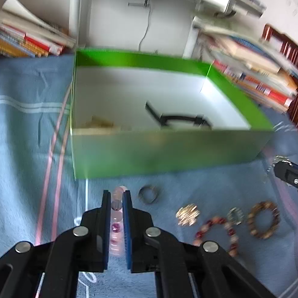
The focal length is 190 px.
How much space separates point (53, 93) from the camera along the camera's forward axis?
285 millimetres

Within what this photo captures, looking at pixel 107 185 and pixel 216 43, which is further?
pixel 216 43

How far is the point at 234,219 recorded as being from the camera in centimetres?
20.8

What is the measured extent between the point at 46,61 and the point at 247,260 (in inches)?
20.67

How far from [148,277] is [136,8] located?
2.067 feet

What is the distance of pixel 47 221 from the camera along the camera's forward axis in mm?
152

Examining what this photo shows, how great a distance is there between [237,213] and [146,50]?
561 mm

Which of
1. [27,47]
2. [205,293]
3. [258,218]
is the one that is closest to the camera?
[205,293]

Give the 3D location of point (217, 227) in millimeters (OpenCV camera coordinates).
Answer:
(85, 91, 197)

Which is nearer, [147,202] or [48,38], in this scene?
[147,202]

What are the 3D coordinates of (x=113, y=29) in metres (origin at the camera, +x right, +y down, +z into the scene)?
(-0.097, -0.380, 0.496)

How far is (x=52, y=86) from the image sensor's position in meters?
0.300

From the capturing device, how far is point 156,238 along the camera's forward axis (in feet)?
0.237

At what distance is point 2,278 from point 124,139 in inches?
5.39

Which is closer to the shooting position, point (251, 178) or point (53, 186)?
point (53, 186)

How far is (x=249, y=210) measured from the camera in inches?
8.81

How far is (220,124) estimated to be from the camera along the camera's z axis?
33.6cm

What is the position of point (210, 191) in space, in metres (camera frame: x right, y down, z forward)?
(0.081, 0.054, 0.230)

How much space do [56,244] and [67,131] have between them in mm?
203

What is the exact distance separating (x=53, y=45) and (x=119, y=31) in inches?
9.18

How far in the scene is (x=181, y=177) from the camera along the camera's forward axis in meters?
0.234

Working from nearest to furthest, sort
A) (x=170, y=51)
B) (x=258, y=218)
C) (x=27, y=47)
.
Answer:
1. (x=258, y=218)
2. (x=27, y=47)
3. (x=170, y=51)

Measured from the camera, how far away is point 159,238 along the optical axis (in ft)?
0.237
